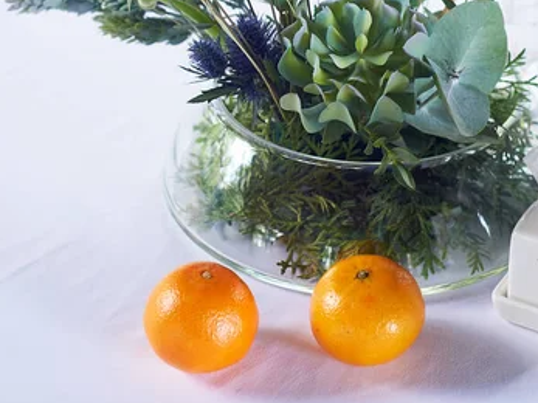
The maximum extent of the transparent glass bowl rim is roughly 202 mm.
End to end, the glass bowl vase near x=344, y=203 spans about 231 mm.
